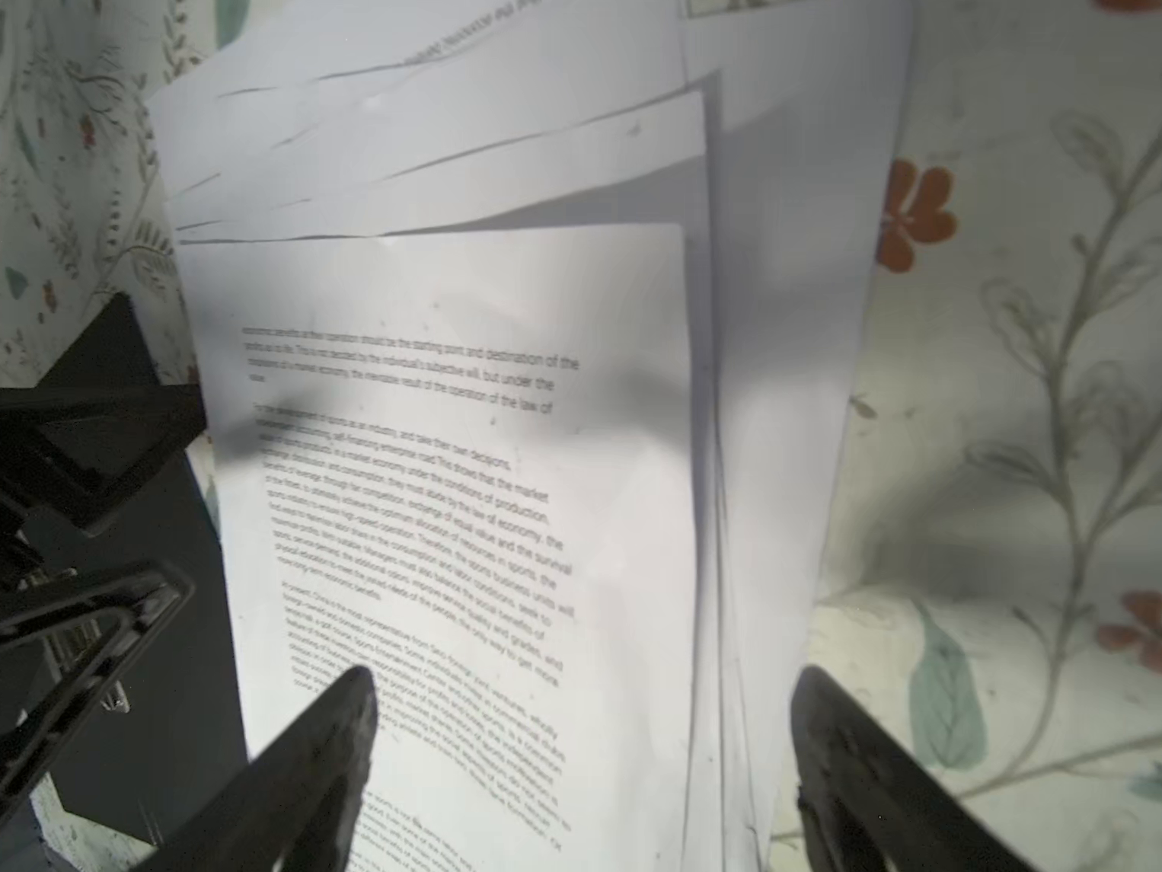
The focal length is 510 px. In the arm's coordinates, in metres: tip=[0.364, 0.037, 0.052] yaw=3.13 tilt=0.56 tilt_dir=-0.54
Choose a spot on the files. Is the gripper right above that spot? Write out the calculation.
Files: pixel (483, 291)
Where the gripper would land: (660, 585)
Gap right in the image: about -0.051 m
Gap up in the image: about 0.069 m
Image right, in the arm's axes = (cos(yaw), sin(yaw)) = (cos(3.13), sin(3.13)) = (-1.000, 0.012)
Image up, in the arm's axes = (-sin(yaw), cos(yaw)) = (-0.012, -1.000)
Move = gap right * image right + gap up * image up = -0.051 * (-1.000, 0.012) + 0.069 * (-0.012, -1.000) = (0.050, -0.070) m
Target = tip + move = (0.364, 0.037) + (0.050, -0.070) = (0.414, -0.033) m
Distance to move = sqrt(0.050^2 + (-0.070)^2) = 0.086 m
Lined up (within 0.02 m)? 0.086 >= 0.02, so no
